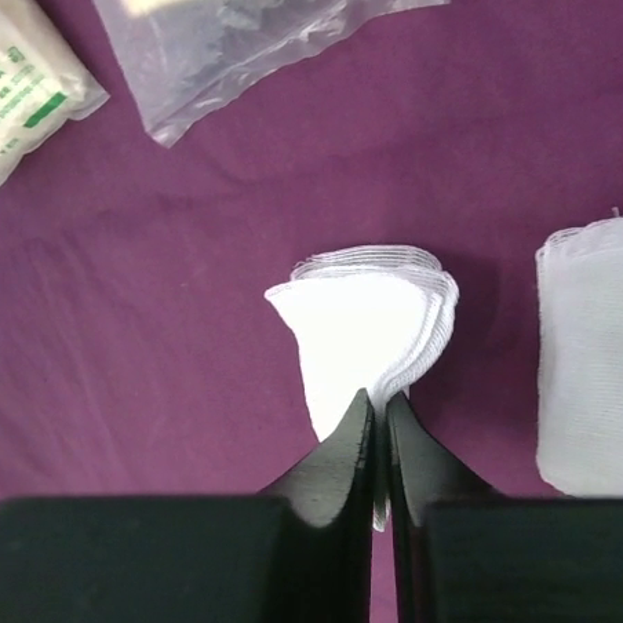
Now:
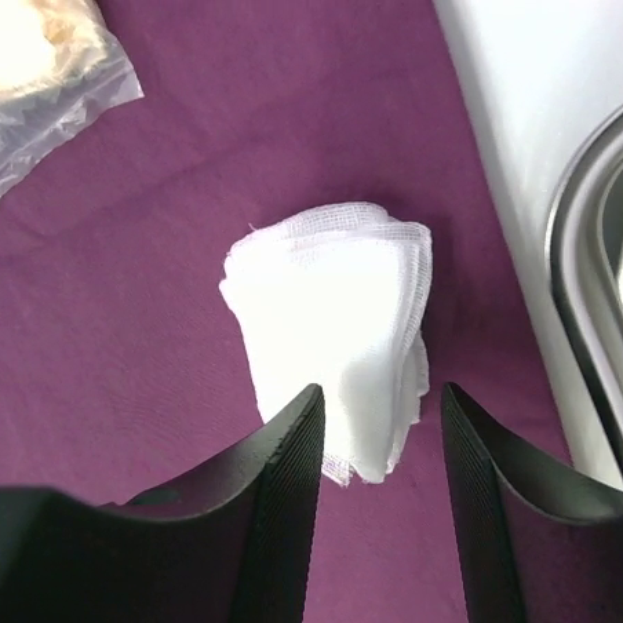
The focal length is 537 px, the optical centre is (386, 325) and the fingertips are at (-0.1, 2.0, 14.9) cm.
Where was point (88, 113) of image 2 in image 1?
[349, 21]
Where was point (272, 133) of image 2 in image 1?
out of view
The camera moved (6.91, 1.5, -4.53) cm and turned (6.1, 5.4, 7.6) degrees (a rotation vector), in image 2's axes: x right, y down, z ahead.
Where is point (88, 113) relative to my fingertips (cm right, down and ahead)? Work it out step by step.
In image 1: (349, 21)
Lens distortion: small
With the camera's turn undone = (349, 21) rotated by (-6.1, -5.4, -7.6) degrees = (266, 99)
Shift in x = 266 - 88 = 178 px
Pixels from centre = 266 - 386 = -120 px
Depth = (focal length * move right - pixels from centre * move ahead) / shift = (537 * 6.91 - (-120) * (-4.53)) / 178 = (3710.67 - 543.6) / 178 = 3167.07 / 178 = 17.8 cm
Right of the camera = (x - centre x) * depth / focal length = (88 - 386) * 17.8 / 537 = -9.9 cm
Down from the camera = (y - centre y) * depth / focal length = (113 - 325) * 17.8 / 537 = -7.0 cm
From the fingertips = (right, down, depth) - fingertips = (-9.9, -7.0, 17.8) - (-0.1, 2.0, 14.9) = (-9.8, -9.0, 2.9) cm
Between the fingers? no
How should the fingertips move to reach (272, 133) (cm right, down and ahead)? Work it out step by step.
In image 1: out of view, so can't triangulate
Depth ~ 15.7 cm
Right of the camera = (x - centre x) * depth / focal length = (272 - 386) * 15.7 / 537 = -3.3 cm
Down from the camera = (y - centre y) * depth / focal length = (133 - 325) * 15.7 / 537 = -5.6 cm
From the fingertips = (right, down, depth) - fingertips = (-3.3, -5.6, 15.7) - (-0.1, 2.0, 14.9) = (-3.2, -7.6, 0.8) cm
Between the fingers? no
